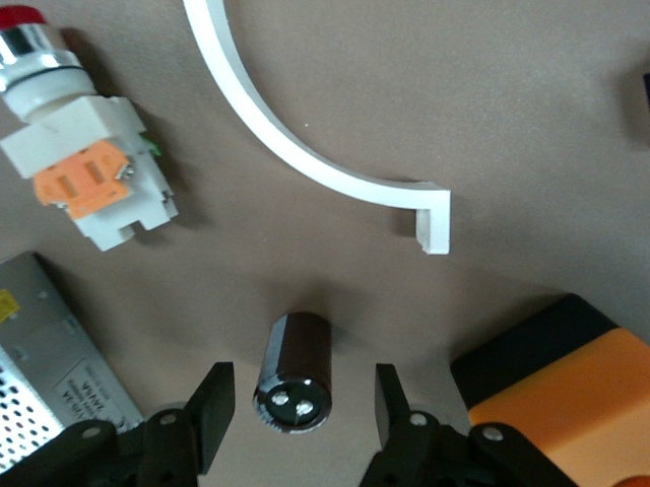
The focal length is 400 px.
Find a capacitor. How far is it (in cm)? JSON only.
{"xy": [295, 373], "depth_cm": 14.5}
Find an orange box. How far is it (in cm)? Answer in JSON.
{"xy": [568, 397], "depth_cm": 14.7}
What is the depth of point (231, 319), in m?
0.187
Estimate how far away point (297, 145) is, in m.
0.137
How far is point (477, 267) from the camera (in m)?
0.176
